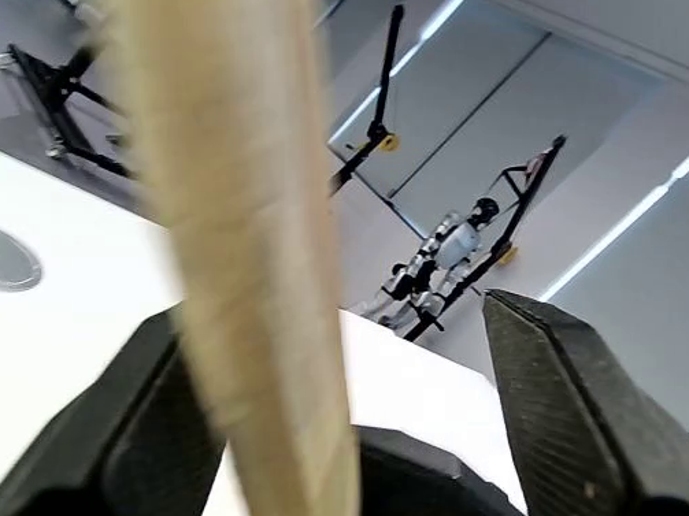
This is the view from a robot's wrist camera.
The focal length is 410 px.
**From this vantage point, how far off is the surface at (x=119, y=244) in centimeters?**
37.5 cm

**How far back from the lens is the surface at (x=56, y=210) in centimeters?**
34.8 cm

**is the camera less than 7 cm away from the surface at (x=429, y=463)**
no

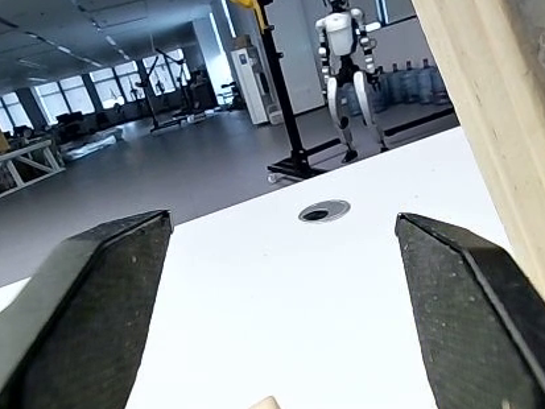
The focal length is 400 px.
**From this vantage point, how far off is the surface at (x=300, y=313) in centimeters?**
28.0 cm

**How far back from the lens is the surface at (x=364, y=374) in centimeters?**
21.6 cm

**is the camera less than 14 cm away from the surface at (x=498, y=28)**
yes

